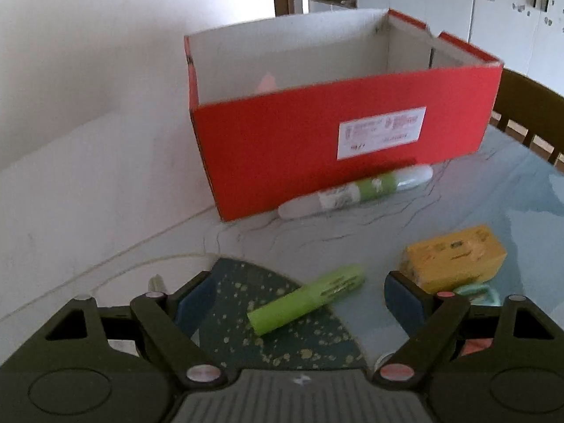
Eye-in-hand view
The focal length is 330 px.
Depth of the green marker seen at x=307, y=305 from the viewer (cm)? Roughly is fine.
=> 19 centimetres
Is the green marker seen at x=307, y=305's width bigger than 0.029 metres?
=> no
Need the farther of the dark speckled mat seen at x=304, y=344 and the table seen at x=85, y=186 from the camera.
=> the table
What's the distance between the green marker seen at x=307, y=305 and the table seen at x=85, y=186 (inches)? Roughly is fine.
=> 11 inches
